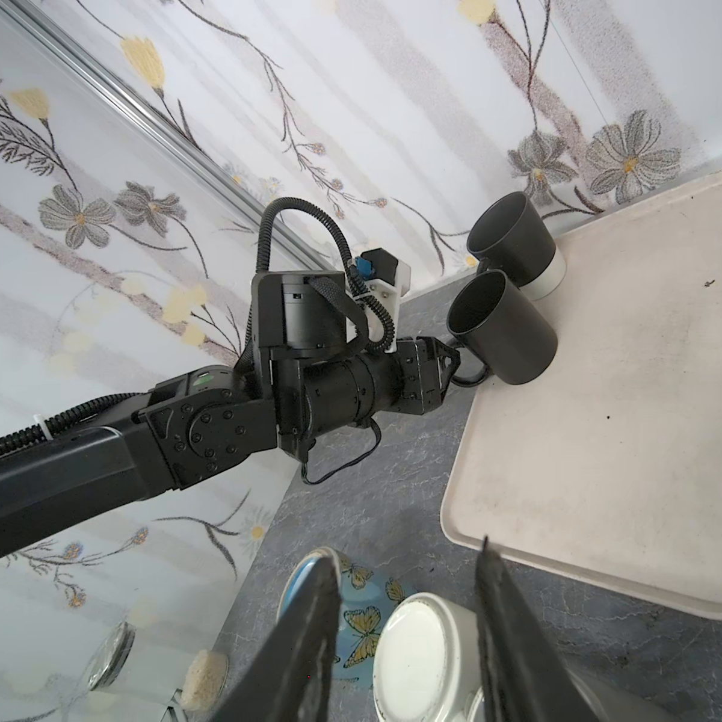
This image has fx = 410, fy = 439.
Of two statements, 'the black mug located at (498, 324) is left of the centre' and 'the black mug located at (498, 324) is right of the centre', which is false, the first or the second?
the first
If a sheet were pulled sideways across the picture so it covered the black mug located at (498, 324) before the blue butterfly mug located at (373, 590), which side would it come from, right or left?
right
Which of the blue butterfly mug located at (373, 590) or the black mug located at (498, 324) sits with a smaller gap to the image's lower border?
the blue butterfly mug
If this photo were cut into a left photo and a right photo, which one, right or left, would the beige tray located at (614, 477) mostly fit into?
right
